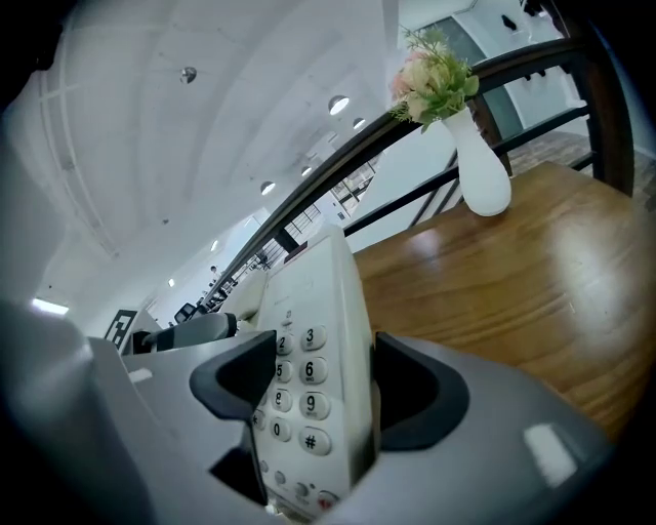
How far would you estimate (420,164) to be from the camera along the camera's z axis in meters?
1.458

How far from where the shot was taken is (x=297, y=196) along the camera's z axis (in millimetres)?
578

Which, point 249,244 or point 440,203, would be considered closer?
point 249,244

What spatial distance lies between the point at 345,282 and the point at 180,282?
6.477 m

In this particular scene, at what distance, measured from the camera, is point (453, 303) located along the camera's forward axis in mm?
198

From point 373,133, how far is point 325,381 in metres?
0.543

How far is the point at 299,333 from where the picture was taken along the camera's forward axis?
9.2 centimetres

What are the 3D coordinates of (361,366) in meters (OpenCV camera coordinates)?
(0.017, 0.051, 0.065)

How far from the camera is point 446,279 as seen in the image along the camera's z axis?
237 millimetres

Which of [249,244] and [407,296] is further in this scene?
[249,244]

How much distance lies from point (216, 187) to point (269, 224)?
4.618m

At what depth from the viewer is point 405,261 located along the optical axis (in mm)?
355

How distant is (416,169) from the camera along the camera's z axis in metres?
1.497

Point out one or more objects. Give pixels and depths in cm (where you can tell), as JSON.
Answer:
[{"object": "vase", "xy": [480, 165]}, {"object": "telephone", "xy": [306, 337], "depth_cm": 8.6}, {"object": "number keys", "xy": [315, 405]}]

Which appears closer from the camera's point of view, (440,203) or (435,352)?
(435,352)

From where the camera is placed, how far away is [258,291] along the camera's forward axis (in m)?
0.137

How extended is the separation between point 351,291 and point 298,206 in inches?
22.94

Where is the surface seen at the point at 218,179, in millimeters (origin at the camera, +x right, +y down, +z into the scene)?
(-3029, -2291, 3632)
